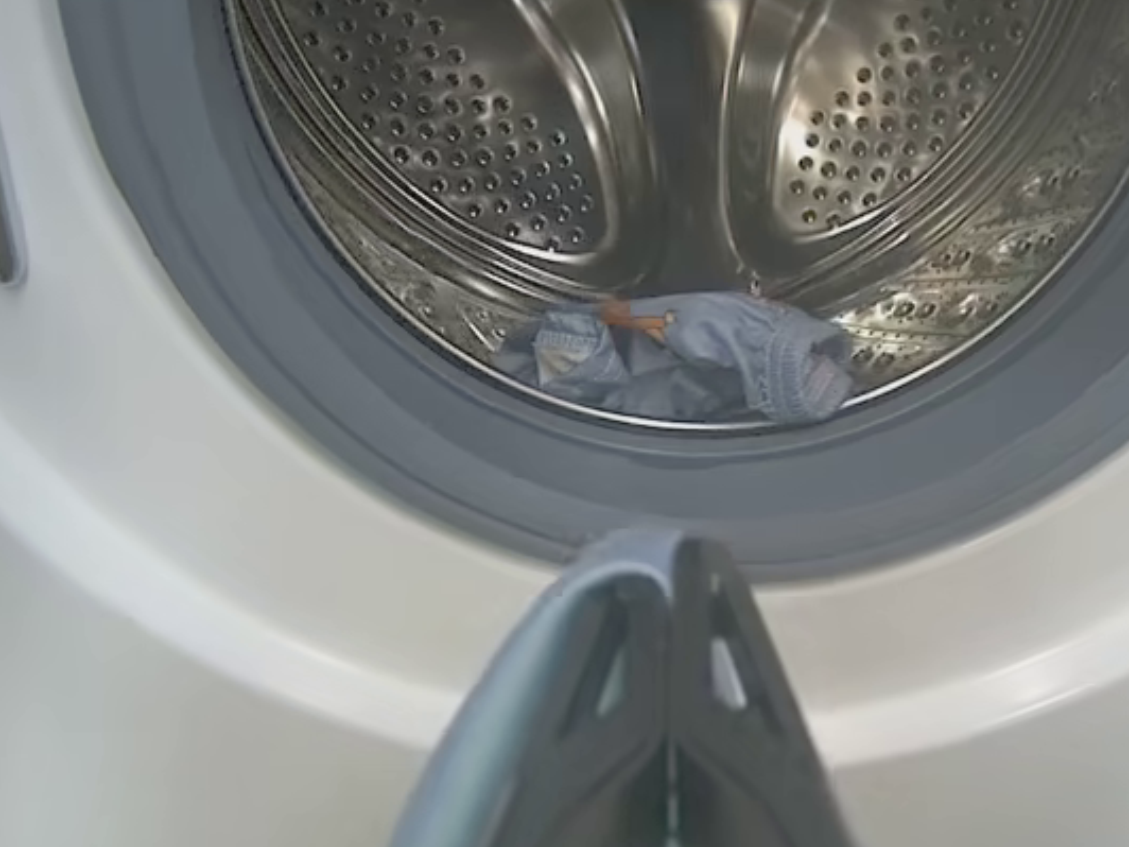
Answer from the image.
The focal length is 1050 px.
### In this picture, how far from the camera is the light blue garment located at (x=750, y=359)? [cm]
about 39.7 centimetres

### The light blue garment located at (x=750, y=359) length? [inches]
about 5.7 inches

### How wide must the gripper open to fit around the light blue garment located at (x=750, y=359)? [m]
about 0.048 metres

